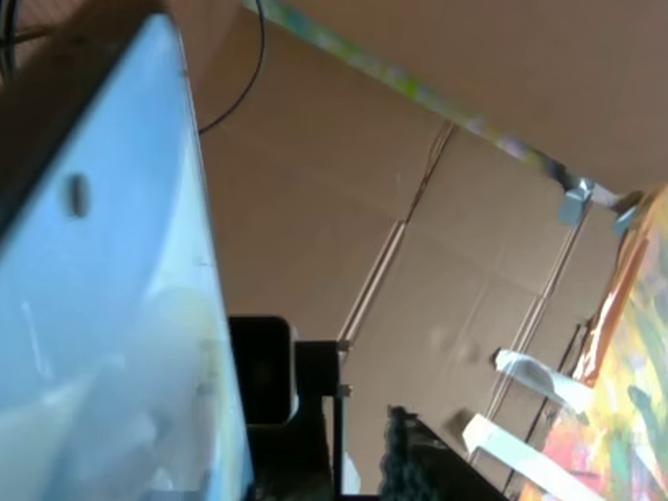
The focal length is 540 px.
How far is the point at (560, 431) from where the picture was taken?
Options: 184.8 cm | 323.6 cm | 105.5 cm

105.5 cm

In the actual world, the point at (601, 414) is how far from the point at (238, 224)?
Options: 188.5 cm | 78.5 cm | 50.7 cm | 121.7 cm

78.5 cm

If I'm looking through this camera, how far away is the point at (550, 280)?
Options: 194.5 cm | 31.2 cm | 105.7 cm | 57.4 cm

105.7 cm

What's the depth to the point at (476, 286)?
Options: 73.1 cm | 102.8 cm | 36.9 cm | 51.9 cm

102.8 cm

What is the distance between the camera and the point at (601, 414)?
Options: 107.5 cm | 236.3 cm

107.5 cm

